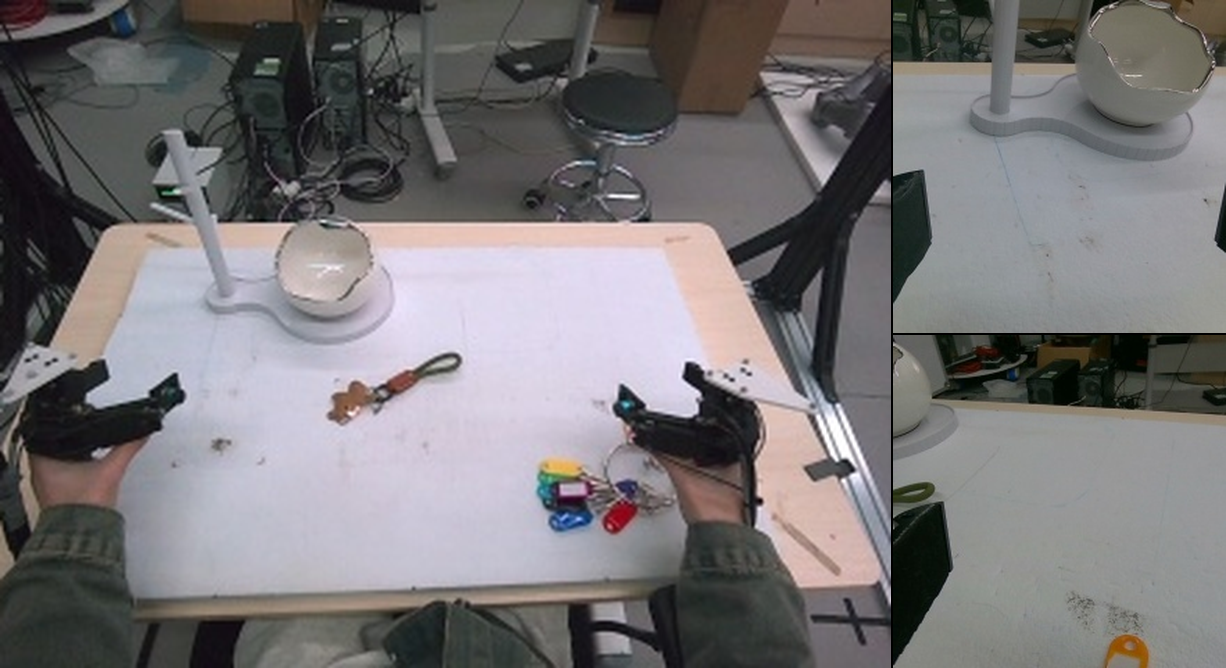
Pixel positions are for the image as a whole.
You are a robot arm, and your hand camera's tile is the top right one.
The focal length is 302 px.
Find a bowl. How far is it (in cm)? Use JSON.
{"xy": [1144, 65], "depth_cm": 35.5}
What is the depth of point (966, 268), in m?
0.190
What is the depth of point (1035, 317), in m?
0.174
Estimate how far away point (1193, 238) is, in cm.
23.6
